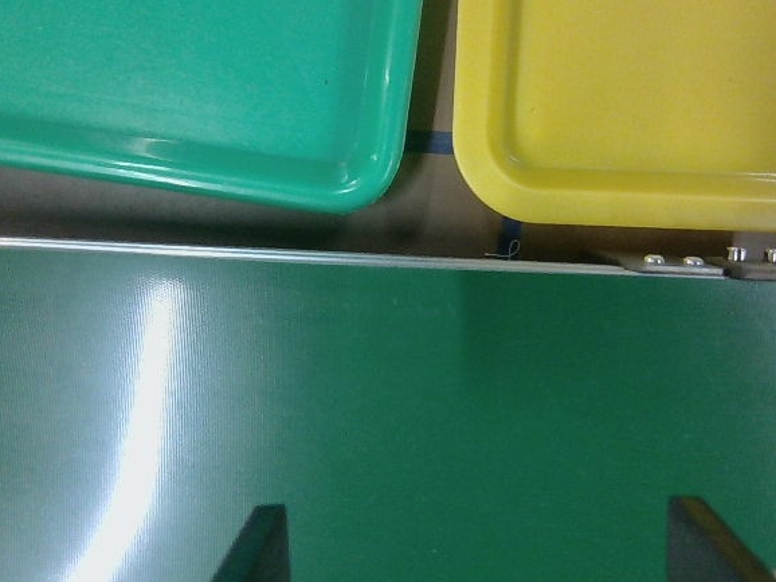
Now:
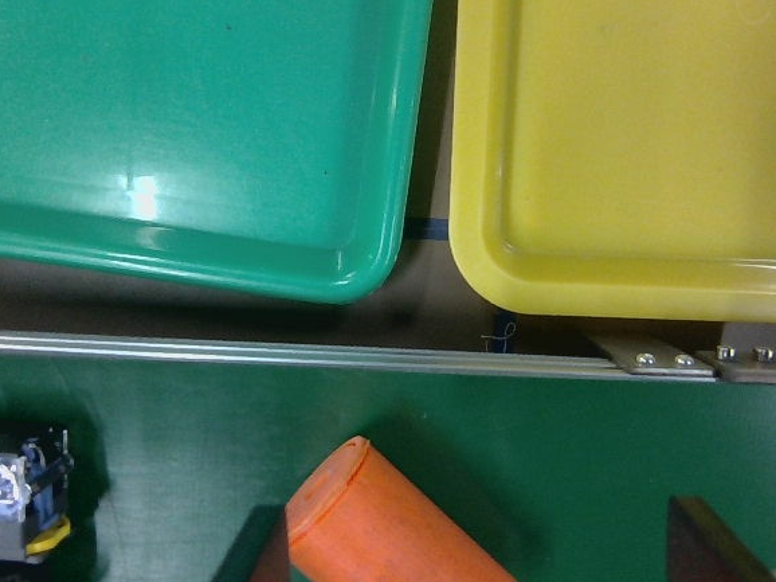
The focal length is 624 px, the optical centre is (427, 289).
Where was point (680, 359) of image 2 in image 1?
[689, 260]
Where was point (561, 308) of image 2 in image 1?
[567, 216]
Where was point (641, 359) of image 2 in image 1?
[649, 260]
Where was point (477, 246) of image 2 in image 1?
[481, 151]
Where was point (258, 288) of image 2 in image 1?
[258, 196]
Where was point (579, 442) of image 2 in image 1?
[584, 343]
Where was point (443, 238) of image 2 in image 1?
[447, 152]
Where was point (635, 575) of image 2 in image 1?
[641, 481]
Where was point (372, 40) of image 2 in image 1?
out of view
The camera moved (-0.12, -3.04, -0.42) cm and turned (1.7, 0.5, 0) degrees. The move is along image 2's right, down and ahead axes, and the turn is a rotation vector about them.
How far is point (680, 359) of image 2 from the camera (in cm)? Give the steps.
In image 1: (689, 260)
Lens distortion: small
With the camera's turn undone = (689, 260) rotated by (-1.7, -0.5, 0) degrees = (682, 279)
Shift in y = 279 - 359 = -80 px
Pixels from centre = 279 - 289 = -10 px
Depth = (focal length * move down - pixels from centre * move ahead) / shift = (624 * (-3.04) - (-10) * (-0.42)) / (-80) = (-1896.96 - 4.2) / (-80) = -1901.16 / (-80) = 23.8 cm
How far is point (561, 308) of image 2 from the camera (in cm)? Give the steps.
In image 1: (567, 216)
Lens distortion: small
With the camera's turn undone = (567, 216) rotated by (-1.7, -0.5, 0) degrees = (561, 235)
Shift in y = 235 - 308 = -73 px
Pixels from centre = 235 - 289 = -54 px
Depth = (focal length * move down - pixels from centre * move ahead) / shift = (624 * (-3.04) - (-54) * (-0.42)) / (-73) = (-1896.96 - 22.68) / (-73) = -1919.64 / (-73) = 26.3 cm
